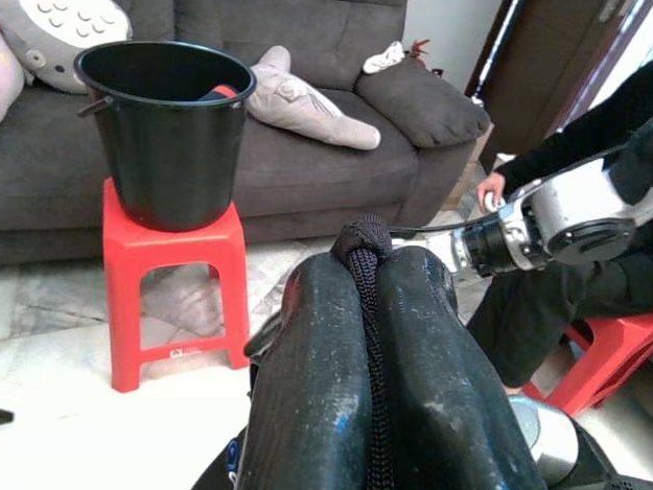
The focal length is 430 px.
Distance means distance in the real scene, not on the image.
Q: Estimate the distance that separates the spot at 260,68 and the spot at 60,363.
A: A string stretched from the spot at 260,68 to the spot at 60,363 would measure 89.2 centimeters.
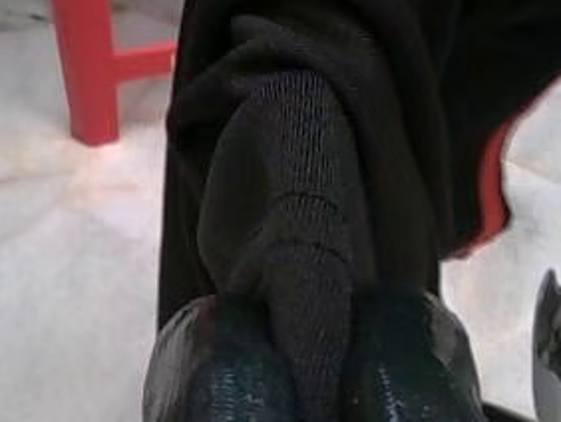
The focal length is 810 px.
Q: Estimate the distance that separates the spot at 84,142 and the spot at 357,349.
A: A string stretched from the spot at 84,142 to the spot at 357,349 would measure 89.9 centimeters.
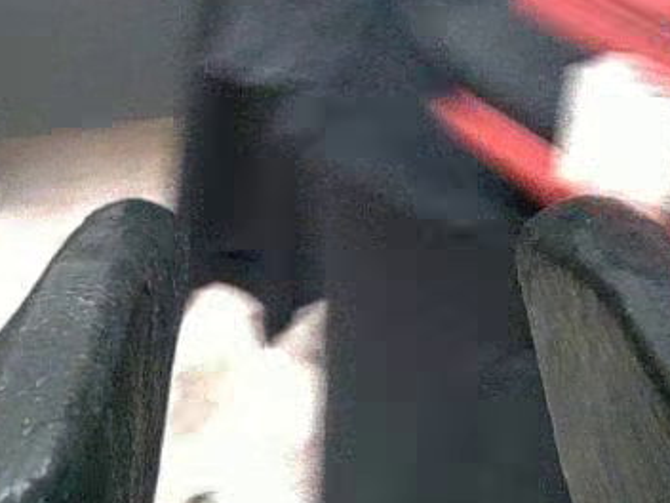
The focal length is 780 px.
Q: Estimate the distance that separates the spot at 221,402 and the spot at 619,355.
A: A string stretched from the spot at 221,402 to the spot at 619,355 would measure 81.9 centimeters.
